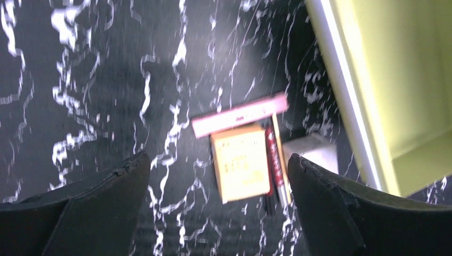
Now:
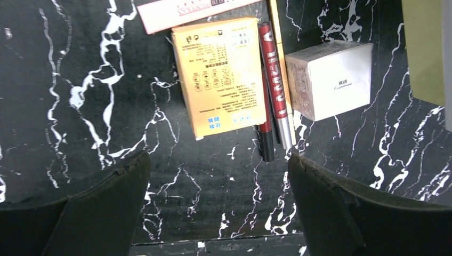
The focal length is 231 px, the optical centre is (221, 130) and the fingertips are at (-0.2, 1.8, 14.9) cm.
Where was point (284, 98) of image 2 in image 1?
[282, 174]
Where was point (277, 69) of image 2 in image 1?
[277, 155]
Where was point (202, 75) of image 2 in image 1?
[230, 163]
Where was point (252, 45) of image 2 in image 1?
[261, 144]
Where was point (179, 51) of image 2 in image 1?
[217, 151]
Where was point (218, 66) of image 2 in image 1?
[240, 158]
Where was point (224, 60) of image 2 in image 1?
[243, 154]
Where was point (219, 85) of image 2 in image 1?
[240, 169]
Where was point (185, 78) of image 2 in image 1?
[219, 165]
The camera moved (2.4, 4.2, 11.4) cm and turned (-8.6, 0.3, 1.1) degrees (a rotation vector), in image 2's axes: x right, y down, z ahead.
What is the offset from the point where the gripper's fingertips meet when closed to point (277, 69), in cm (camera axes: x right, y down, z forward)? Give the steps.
Same point in image 1: (277, 155)
Lens distortion: small
Corrected for the turn = (277, 155) rotated by (8.6, -0.3, -1.1) degrees = (276, 119)
Parallax in y = 119 - 69 = 50 px
Pixels from centre = 119 - 130 = -11 px
Depth = (focal length * move down - pixels from centre * move ahead) / parallax = (231 * 4.2 - (-11) * 11.4) / 50 = (970.2 - (-125.4)) / 50 = 1095.6 / 50 = 21.9 cm
Right of the camera = (x - centre x) * depth / focal length = (277 - 221) * 21.9 / 231 = 5.3 cm
Down from the camera = (y - centre y) * depth / focal length = (69 - 130) * 21.9 / 231 = -5.8 cm
Offset = (right, down, depth) - fingertips = (5.3, -5.8, 21.9) - (-0.2, 1.8, 14.9) = (5.5, -7.6, 7.0) cm
If I closed now, would that point be between the fingertips? no
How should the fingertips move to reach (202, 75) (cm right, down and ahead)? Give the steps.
Same point in image 1: (230, 163)
Lens distortion: small
Corrected for the turn = (230, 163) rotated by (8.6, -0.3, -1.1) degrees = (229, 128)
Parallax in y = 128 - 75 = 53 px
Pixels from centre = 128 - 130 = -2 px
Depth = (focal length * move down - pixels from centre * move ahead) / parallax = (231 * 4.2 - (-2) * 11.4) / 53 = (970.2 - (-22.8)) / 53 = 993 / 53 = 18.7 cm
Right of the camera = (x - centre x) * depth / focal length = (202 - 221) * 18.7 / 231 = -1.5 cm
Down from the camera = (y - centre y) * depth / focal length = (75 - 130) * 18.7 / 231 = -4.5 cm
Offset = (right, down, depth) - fingertips = (-1.5, -4.5, 18.7) - (-0.2, 1.8, 14.9) = (-1.3, -6.3, 3.8) cm
If I closed now, would that point be between the fingertips? no
